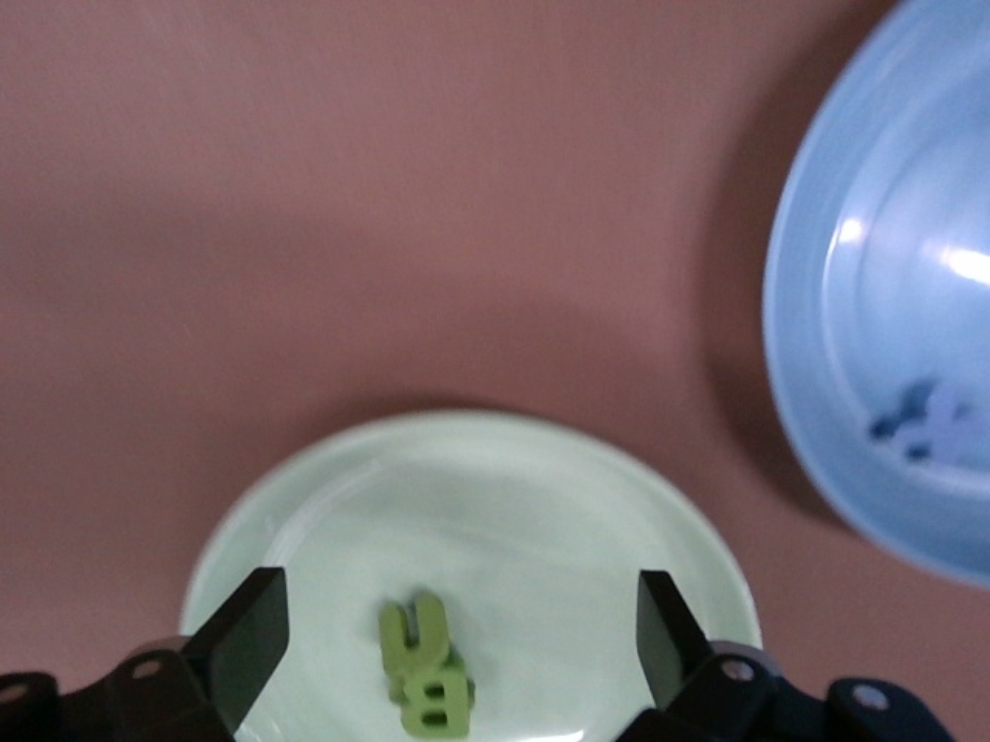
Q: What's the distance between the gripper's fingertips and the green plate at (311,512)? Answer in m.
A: 0.074
